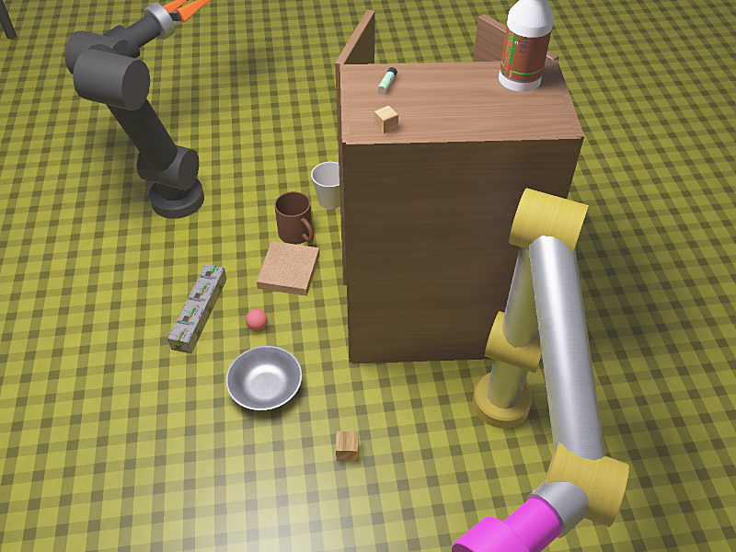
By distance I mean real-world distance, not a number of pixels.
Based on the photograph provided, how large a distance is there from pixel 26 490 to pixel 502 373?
824 mm

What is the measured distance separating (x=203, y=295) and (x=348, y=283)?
0.374 m

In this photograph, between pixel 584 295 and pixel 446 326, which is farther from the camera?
pixel 584 295

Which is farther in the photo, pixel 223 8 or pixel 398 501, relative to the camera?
pixel 223 8

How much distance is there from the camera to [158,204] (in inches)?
65.31

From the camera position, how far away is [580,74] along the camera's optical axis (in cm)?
203.6

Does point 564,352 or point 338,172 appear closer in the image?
point 564,352

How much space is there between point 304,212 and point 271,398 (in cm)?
41.1

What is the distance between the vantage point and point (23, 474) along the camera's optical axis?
4.216 feet

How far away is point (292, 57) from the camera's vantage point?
6.837 ft

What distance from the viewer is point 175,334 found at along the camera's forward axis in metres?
1.427

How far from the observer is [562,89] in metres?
1.102

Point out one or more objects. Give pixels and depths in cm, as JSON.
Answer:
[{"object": "box", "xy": [197, 309], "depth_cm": 146.6}, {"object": "cube", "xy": [385, 119], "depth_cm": 102.0}]

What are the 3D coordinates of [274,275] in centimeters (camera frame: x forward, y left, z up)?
(154.2, 19.1, 0.1)

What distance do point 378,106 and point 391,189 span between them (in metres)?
0.121

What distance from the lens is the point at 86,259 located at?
5.251 feet

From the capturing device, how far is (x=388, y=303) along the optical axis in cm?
129.3

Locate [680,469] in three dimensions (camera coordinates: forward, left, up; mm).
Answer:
(1293, -536, -333)
